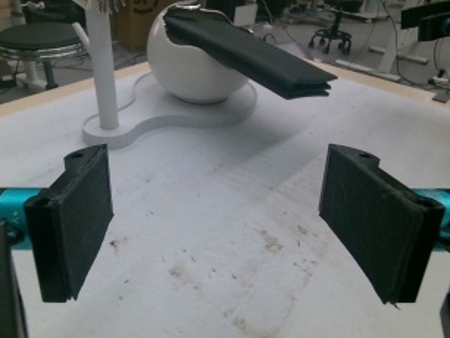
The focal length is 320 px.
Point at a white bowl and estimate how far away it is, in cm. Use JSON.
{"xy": [188, 69], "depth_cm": 34.7}
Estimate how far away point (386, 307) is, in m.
0.203
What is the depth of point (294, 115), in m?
0.420
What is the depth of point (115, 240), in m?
0.235
